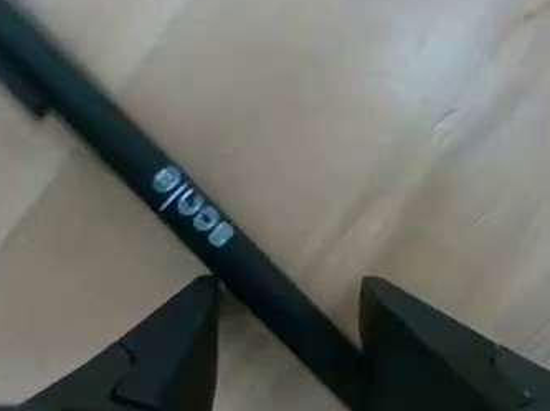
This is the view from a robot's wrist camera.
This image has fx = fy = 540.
lateral correction for the matte black pen at pixel (131, 172) ... 32 mm to the left
tool-frame up/down offset to the matte black pen at pixel (131, 172) ... 28 mm up
